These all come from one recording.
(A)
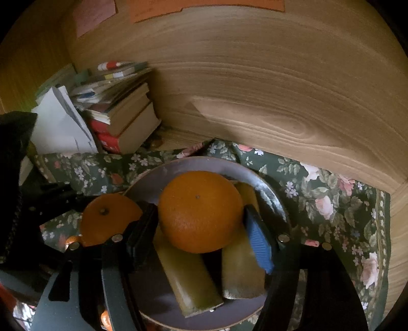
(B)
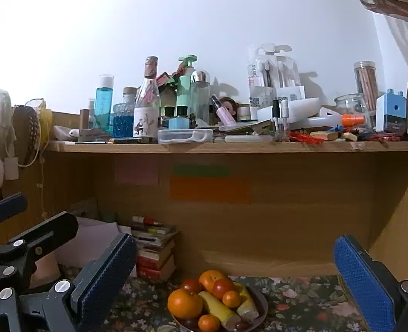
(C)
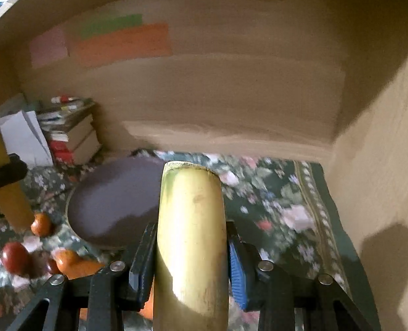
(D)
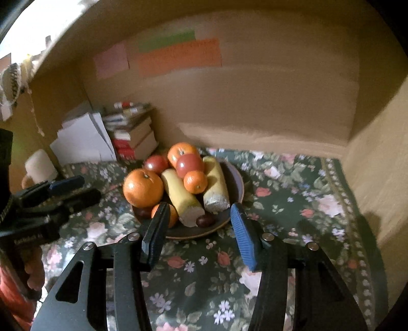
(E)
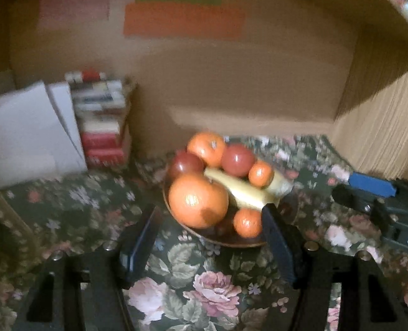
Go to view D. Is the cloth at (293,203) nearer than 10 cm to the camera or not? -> No
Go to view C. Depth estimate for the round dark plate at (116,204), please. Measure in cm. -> 29.2 cm
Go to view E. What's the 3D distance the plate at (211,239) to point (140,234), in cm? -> 12.8 cm
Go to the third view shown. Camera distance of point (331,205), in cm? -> 29.8 cm
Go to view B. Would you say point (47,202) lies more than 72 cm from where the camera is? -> No
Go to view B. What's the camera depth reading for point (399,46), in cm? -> 34.4 cm
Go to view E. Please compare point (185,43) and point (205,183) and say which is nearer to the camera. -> Point (205,183)
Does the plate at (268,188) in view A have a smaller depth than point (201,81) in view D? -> Yes
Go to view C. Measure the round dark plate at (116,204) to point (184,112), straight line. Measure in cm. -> 20.8 cm
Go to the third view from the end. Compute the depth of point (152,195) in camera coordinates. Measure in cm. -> 30.8 cm
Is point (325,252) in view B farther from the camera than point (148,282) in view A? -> Yes
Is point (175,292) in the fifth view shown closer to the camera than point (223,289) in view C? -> No
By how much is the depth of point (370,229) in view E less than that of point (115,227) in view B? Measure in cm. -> 29.2 cm
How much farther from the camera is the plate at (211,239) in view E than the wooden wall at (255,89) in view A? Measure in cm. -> 2.8 cm
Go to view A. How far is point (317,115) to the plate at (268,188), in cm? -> 11.7 cm
